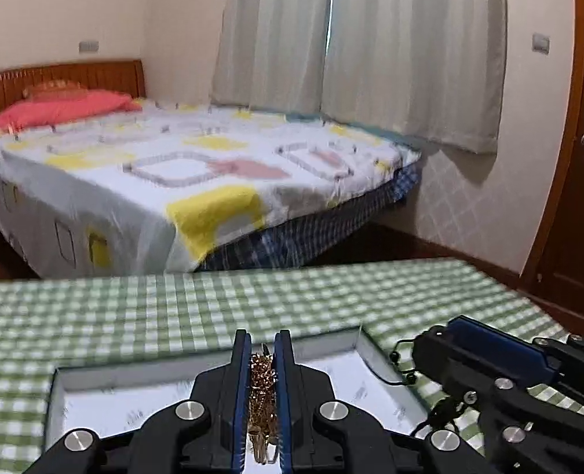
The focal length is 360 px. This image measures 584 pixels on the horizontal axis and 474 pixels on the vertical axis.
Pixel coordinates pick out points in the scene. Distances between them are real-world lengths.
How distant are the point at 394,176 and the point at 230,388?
59.96 inches

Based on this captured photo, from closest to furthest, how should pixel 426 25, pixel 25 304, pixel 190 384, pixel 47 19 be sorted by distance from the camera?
pixel 190 384
pixel 25 304
pixel 426 25
pixel 47 19

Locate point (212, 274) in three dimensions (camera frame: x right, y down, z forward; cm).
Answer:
(-12.6, 6.0, 56.0)

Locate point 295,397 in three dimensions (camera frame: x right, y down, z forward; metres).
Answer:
(0.001, 0.040, 0.082)

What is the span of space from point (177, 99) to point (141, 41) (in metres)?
0.71

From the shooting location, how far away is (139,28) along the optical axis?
7.848 feet

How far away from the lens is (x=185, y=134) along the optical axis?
120.3 centimetres

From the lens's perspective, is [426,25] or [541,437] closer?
[541,437]

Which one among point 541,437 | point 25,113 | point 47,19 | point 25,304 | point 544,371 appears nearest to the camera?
point 541,437

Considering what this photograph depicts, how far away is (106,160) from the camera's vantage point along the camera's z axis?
31.59 inches

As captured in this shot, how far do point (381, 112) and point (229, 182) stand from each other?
3.938 feet

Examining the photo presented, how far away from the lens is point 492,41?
4.074ft

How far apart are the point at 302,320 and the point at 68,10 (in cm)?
273.6

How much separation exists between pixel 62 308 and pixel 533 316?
2.420 ft

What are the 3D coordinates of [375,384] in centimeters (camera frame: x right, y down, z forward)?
(9.0, 15.5, 35.0)

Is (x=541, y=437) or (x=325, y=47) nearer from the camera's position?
(x=541, y=437)

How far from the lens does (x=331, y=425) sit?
2.79 inches

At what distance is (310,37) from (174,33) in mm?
1241

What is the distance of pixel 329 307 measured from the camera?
50.2cm

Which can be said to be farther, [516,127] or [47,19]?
[47,19]

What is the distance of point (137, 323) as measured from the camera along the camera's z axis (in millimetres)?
421

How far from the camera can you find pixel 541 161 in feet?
4.48

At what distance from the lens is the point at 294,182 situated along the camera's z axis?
2.768 ft
